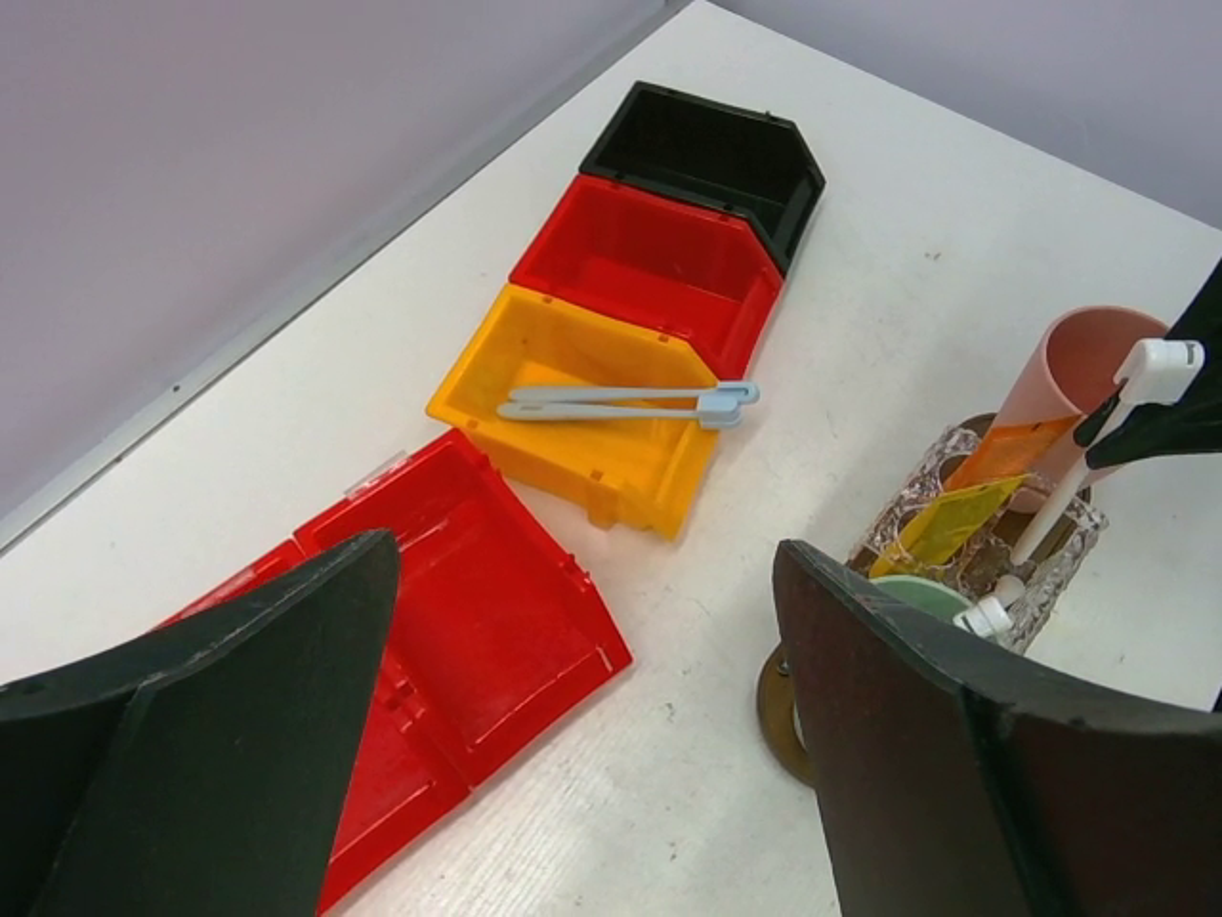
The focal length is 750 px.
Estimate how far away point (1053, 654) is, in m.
0.48
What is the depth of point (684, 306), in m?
0.62
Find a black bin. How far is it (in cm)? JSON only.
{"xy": [676, 144], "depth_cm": 66.5}
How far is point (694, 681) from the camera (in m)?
0.48
